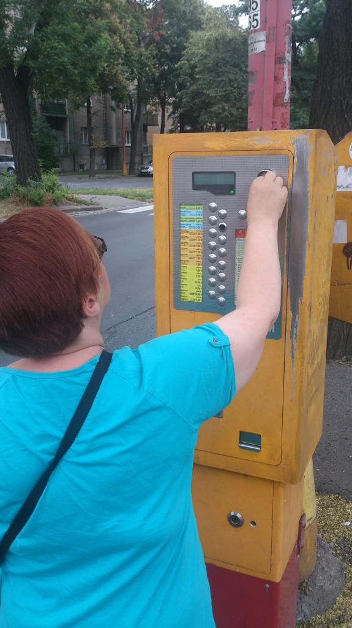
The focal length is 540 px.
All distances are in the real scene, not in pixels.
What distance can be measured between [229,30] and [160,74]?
22.2ft

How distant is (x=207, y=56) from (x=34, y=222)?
30388 mm

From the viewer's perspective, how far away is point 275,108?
79.9 inches

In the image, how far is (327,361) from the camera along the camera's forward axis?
4.34 meters

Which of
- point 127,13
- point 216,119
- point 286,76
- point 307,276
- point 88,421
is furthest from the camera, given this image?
point 216,119

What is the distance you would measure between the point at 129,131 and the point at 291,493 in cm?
4298

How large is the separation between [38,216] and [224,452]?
1.03 m

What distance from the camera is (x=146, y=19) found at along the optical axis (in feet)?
83.3

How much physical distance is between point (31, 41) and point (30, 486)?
1306cm

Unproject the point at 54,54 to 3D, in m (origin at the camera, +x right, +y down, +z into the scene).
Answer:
(-2.74, -5.85, 12.23)

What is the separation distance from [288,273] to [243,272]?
332 mm

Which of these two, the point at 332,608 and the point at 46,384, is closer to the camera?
the point at 46,384

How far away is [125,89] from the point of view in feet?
91.1

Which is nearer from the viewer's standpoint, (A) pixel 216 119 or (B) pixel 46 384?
(B) pixel 46 384

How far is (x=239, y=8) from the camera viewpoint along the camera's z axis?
86.4 feet

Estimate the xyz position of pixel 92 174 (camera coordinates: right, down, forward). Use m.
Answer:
(-4.66, -7.79, 30.28)

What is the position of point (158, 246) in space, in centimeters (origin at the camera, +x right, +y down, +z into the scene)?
(-6, -21, 171)

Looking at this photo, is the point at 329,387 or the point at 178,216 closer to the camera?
the point at 178,216

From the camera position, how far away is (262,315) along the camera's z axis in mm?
1145

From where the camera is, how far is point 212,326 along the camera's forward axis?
3.58 ft

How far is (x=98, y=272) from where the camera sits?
42.8 inches

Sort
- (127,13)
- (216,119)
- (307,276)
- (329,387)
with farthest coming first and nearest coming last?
(216,119) > (127,13) > (329,387) > (307,276)

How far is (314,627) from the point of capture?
6.84 ft
